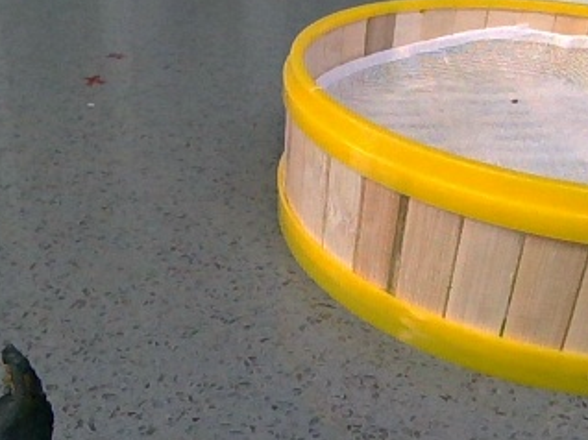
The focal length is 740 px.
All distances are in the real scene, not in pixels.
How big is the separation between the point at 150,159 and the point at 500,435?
0.682 feet

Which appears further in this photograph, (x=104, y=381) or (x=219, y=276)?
(x=219, y=276)

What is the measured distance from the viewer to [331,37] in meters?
0.33

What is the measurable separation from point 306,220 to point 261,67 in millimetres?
231

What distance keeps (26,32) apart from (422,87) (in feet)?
0.99

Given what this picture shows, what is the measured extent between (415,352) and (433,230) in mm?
43

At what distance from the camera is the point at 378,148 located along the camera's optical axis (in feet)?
0.72

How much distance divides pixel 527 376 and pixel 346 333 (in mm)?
57

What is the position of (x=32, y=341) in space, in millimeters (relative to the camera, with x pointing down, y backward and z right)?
(38, -227, -82)

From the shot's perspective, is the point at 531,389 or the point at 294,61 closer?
the point at 531,389

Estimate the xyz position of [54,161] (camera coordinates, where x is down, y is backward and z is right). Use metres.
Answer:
(-0.027, -0.340, -0.110)

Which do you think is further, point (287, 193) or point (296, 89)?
point (287, 193)

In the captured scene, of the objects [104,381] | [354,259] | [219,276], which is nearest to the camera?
[104,381]

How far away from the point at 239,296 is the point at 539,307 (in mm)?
99

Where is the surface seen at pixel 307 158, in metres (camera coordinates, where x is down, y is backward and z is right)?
(-0.021, -0.252, 0.005)

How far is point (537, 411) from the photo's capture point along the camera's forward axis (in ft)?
0.70

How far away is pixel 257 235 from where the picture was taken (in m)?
0.29

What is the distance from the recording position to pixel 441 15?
14.63 inches

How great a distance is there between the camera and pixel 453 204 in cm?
20.6

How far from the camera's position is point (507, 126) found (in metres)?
0.33

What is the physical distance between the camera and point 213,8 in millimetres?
606

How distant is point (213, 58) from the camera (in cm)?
48.3

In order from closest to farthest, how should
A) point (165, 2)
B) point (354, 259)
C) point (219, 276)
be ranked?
point (354, 259), point (219, 276), point (165, 2)
